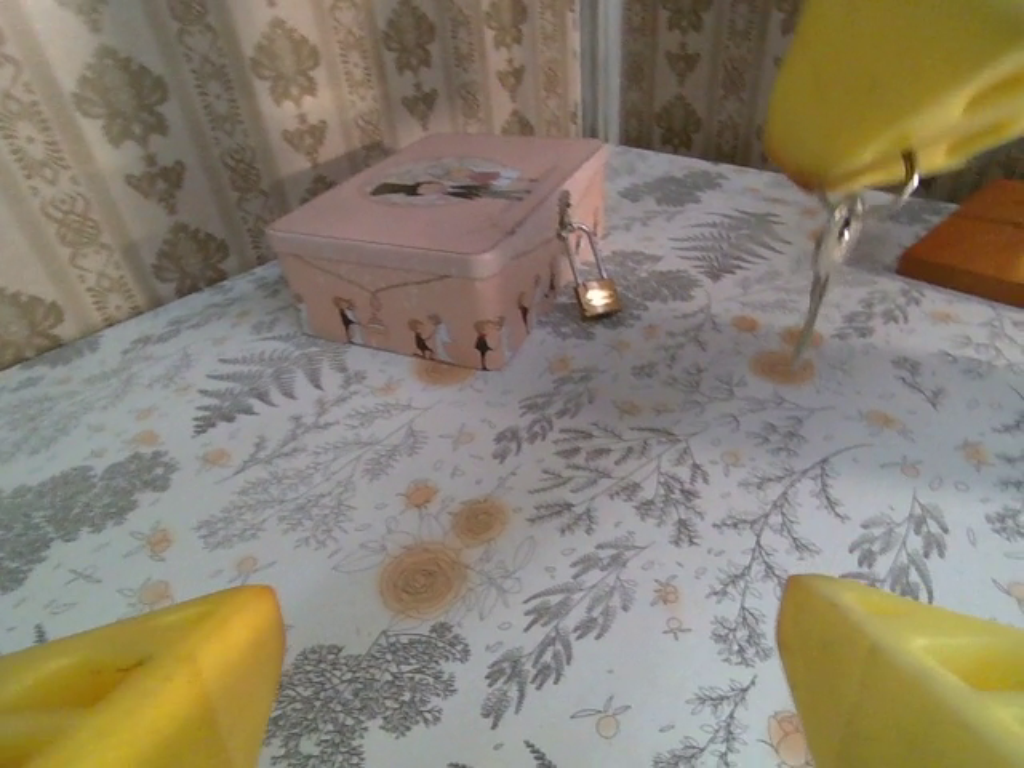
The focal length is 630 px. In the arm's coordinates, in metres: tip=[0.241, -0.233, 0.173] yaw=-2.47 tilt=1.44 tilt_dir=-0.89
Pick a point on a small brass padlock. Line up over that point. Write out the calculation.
Small brass padlock: pixel (599, 293)
Where the gripper would land: below the image
Error right in the image ≈ 0.047 m
Error up in the image ≈ 0.358 m
Image right, in the arm's axes = (cos(yaw), sin(yaw)) = (cos(-2.47), sin(-2.47)) = (-0.783, -0.622)
Image up, in the arm's axes = (-sin(yaw), cos(yaw)) = (0.622, -0.783)
Move = error right × image right + error up × image up = 0.047 × (-0.783, -0.622) + 0.358 × (0.622, -0.783) = (0.186, -0.310) m
Goal = tip + move = (0.241, -0.233) + (0.186, -0.310) = (0.427, -0.543) m
Length of the move = √(0.186² + (-0.310)²) = 0.362 m
Lined up before the move (within 0.02 m)? 0.362 ≥ 0.02, so no
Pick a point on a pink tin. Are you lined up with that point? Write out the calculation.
Pink tin: pixel (448, 218)
Where the gripper would land: below the image
Error right in the image ≈ -0.053 m
Error up in the image ≈ 0.351 m
Image right, in the arm's axes = (cos(yaw), sin(yaw)) = (cos(-2.47), sin(-2.47)) = (-0.783, -0.622)
Image up, in the arm's axes = (-sin(yaw), cos(yaw)) = (0.622, -0.783)
Move = error right × image right + error up × image up = -0.053 × (-0.783, -0.622) + 0.351 × (0.622, -0.783) = (0.260, -0.242) m
Goal = tip + move = (0.241, -0.233) + (0.260, -0.242) = (0.501, -0.475) m
Length of the move = √(0.260² + (-0.242)²) = 0.355 m
Lined up (within 0.02 m)? 0.355 ≥ 0.02, so no
